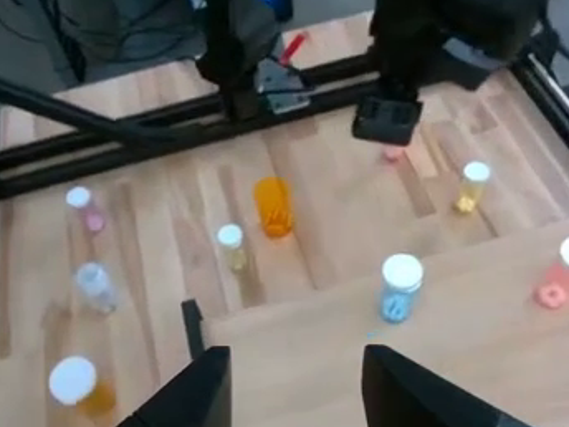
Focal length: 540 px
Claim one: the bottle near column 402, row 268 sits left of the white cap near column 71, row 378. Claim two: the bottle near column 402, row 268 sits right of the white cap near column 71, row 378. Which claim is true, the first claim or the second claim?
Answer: The second claim.
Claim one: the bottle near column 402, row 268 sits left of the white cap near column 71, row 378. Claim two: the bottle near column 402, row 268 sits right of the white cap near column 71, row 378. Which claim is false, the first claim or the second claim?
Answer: The first claim.
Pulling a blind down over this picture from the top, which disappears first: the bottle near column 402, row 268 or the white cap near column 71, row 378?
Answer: The bottle.
